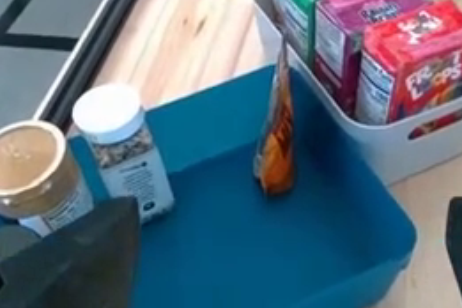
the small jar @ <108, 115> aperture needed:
40 mm
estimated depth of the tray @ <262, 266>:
406 mm
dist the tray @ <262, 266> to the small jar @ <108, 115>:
150 mm
